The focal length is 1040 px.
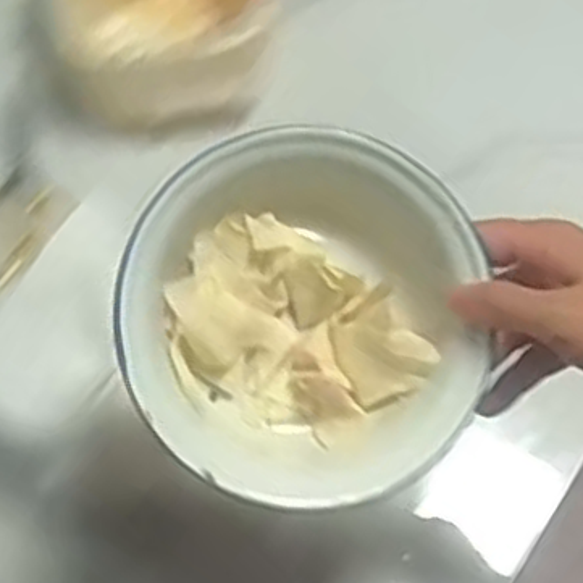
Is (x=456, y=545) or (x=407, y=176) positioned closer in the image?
(x=407, y=176)

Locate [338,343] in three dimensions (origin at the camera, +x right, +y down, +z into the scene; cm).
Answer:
(2.4, 2.6, 52.9)

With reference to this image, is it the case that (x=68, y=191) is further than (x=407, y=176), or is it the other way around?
(x=68, y=191)

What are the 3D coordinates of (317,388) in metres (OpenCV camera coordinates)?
(0.013, 0.049, 0.525)

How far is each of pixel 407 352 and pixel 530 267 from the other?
0.074 m

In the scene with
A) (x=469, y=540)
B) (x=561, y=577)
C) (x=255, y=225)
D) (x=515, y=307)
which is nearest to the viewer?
(x=515, y=307)

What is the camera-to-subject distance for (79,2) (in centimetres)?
88.0

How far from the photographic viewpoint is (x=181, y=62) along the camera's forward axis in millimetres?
783

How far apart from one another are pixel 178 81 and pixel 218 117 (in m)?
0.047

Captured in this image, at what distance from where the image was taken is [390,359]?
517 mm

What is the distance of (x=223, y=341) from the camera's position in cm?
51.3

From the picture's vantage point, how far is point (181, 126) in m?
0.828

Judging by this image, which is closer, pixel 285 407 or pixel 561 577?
pixel 285 407

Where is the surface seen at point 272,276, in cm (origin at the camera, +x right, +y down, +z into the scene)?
(-0.9, -0.7, 52.1)

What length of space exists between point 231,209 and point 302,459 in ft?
0.433

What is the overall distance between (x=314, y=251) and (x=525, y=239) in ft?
0.345

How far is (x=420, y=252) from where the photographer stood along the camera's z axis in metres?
0.543

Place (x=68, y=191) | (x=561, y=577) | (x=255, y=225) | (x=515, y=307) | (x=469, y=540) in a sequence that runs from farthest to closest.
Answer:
(x=561, y=577) → (x=469, y=540) → (x=68, y=191) → (x=255, y=225) → (x=515, y=307)

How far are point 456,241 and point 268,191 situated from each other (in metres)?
0.100

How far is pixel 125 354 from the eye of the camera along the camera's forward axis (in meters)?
0.471

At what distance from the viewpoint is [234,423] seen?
523mm

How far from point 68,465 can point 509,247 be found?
0.981 ft

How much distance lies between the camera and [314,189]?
53.5cm
